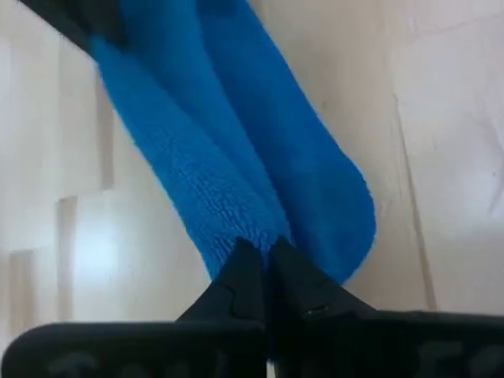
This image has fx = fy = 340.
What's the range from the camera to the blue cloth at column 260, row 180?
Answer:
4.7 in.
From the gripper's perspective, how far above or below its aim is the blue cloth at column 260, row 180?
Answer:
Just 0.7 in up.
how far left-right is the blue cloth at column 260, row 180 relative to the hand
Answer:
For the blue cloth at column 260, row 180: 0.1 in to the right.
